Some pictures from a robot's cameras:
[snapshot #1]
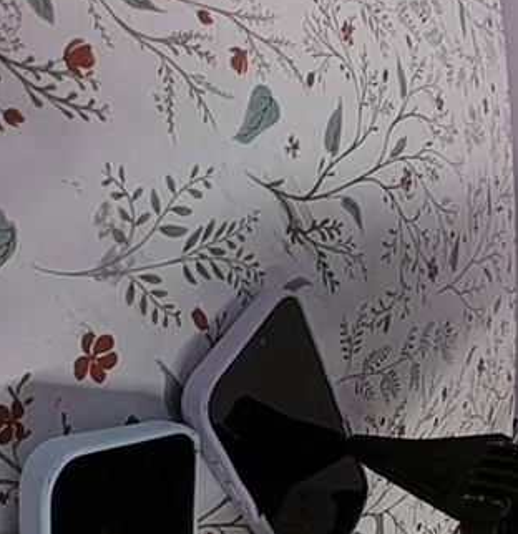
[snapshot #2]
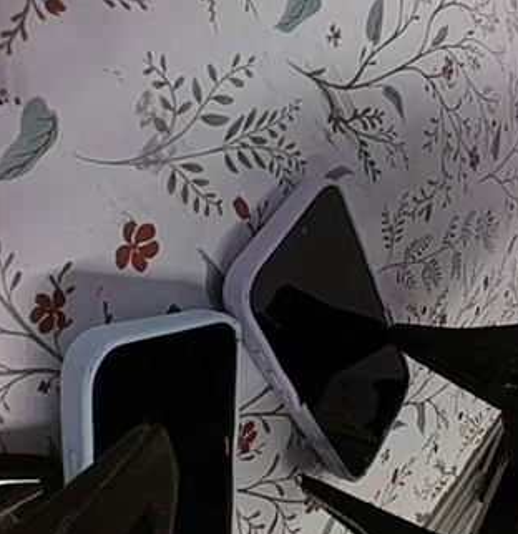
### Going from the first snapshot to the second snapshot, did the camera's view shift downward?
yes

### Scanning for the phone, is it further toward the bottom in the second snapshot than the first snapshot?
no

